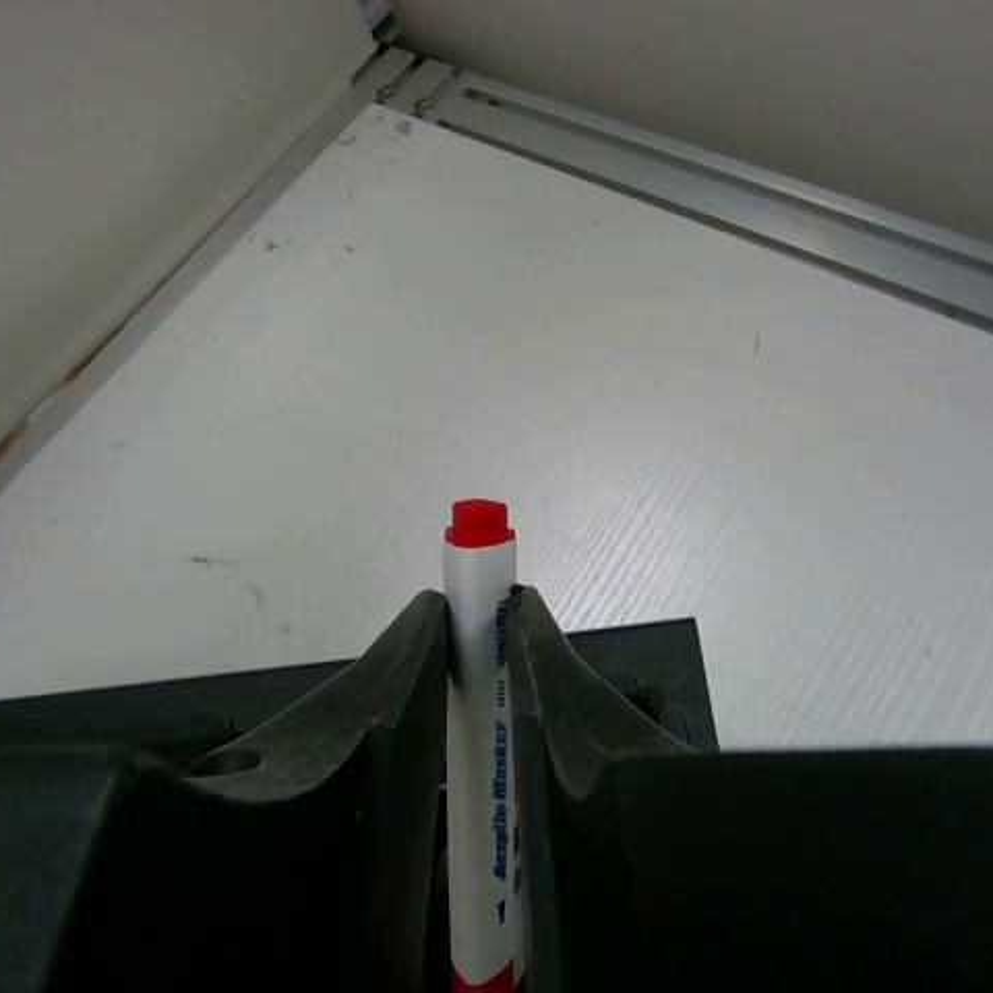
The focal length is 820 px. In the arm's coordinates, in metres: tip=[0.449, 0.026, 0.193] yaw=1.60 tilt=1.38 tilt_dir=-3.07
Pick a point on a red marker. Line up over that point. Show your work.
Red marker: at (478, 538)
Where the gripper would land: (480, 608)
Offset right in the image ≈ 0.003 m
Offset up in the image ≈ 0.007 m
Image right, in the arm's axes = (cos(yaw), sin(yaw)) = (cos(1.60), sin(1.60)) = (-0.029, 1.000)
Image up, in the arm's axes = (-sin(yaw), cos(yaw)) = (-1.000, -0.029)
Move = offset right · image right + offset up · image up = 0.003 · (-0.029, 1.000) + 0.007 · (-1.000, -0.029) = (-0.007, 0.003) m
Target = tip + move = (0.449, 0.026) + (-0.007, 0.003) = (0.442, 0.029) m
Length of the move = √((-0.007)² + 0.003²) = 0.008 m
Lined up to begin with (within 0.02 m)? 0.008 < 0.02, so yes
